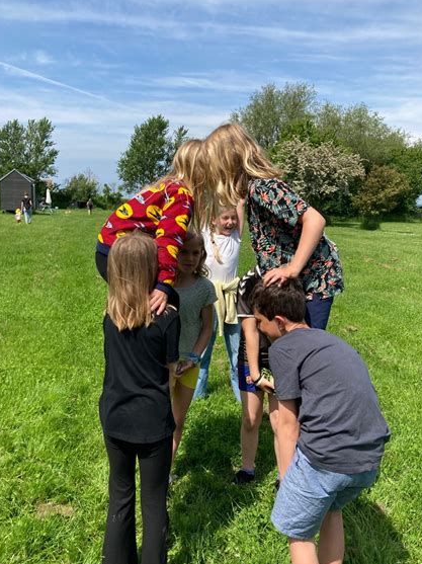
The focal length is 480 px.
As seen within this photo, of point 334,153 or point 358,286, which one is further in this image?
point 334,153

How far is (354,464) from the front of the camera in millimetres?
2031

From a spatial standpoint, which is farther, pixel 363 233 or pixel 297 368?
pixel 363 233

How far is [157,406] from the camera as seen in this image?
7.52ft

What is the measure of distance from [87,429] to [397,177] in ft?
147

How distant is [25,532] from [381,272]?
11.4 meters

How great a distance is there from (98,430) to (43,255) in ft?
35.2

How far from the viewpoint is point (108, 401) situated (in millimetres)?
2332

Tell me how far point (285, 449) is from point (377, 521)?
3.96 feet

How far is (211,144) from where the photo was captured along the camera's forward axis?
104 inches

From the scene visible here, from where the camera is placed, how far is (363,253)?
16698mm

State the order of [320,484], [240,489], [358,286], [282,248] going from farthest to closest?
[358,286]
[240,489]
[282,248]
[320,484]

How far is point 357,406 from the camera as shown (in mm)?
2047

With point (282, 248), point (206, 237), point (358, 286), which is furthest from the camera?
point (358, 286)

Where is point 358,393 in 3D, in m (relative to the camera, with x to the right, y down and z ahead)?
(0.63, 0.47, 2.06)

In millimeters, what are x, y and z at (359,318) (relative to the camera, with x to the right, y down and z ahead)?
(2451, 597, 7964)

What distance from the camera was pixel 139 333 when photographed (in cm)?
225

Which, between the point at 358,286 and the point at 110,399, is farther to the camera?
the point at 358,286

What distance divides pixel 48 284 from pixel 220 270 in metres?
6.64

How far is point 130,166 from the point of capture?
7871cm

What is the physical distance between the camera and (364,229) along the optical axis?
34583mm

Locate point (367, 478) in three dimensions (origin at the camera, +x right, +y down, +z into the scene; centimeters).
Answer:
(67, 84, 210)

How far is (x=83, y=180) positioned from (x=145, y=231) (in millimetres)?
67339
